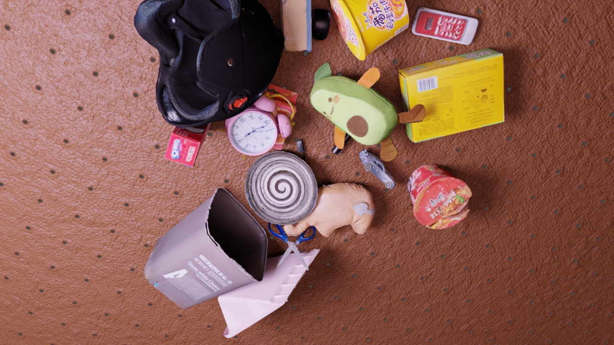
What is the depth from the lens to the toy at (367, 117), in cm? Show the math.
Edges: (312, 106), (424, 106)
Physical size parallel to the image plane ≈ 23.8 cm
Apparent size = 424 - 312 = 112 px
Focal length ≈ 440 px
Distance from the camera = focal length * physical size / apparent size = 440 * 23.8 / 112 = 93.5 cm
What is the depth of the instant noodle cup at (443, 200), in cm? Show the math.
Edges: (434, 164), (434, 229)
Physical size parallel to the image plane ≈ 15.6 cm
Apparent size = 229 - 164 = 65 px
Distance from the camera = focal length * physical size / apparent size = 440 * 15.6 / 65 = 105.6 cm
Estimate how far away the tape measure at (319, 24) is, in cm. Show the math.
Edges: (321, 8), (319, 40)
Physical size parallel to the image plane ≈ 6.3 cm
Apparent size = sqrt((321 - 319)^2 + (40 - 8)^2) = 32 px
Distance from the camera = focal length * physical size / apparent size = 440 * 6.3 / 32 = 86.6 cm
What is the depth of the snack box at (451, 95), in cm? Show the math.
Edges: (404, 104), (504, 80)
Physical size parallel to the image plane ≈ 22.6 cm
Apparent size = sqrt((504 - 404)^2 + (104 - 80)^2) = 103 px
Distance from the camera = focal length * physical size / apparent size = 440 * 22.6 / 103 = 96.5 cm
